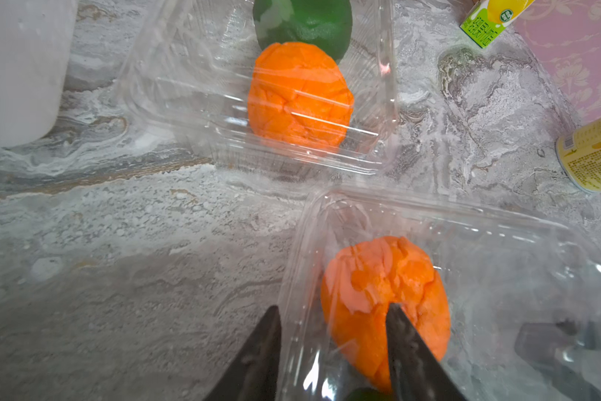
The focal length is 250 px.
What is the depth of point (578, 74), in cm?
41.0
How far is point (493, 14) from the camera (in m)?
0.304
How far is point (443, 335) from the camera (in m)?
0.120
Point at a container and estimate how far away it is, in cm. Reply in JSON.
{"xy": [188, 68], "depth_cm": 17.7}
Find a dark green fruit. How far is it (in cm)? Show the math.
Position in the image: (301, 5)
Opposite edges: (255, 1), (352, 17)
Span in the image = √((352 - 255)² + (17 - 1)²) = 98 px
Real span ≈ 6.7 cm
Distance = focal length · real span / span in the image = 250 · 6.7 / 98 = 17.1 cm
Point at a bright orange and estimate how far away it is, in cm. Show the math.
Position in the image: (380, 272)
Opposite edges: (335, 341), (438, 273)
Span in the image = √((438 - 335)² + (341 - 273)²) = 123 px
Real span ≈ 6.2 cm
Distance = focal length · real span / span in the image = 250 · 6.2 / 123 = 12.6 cm
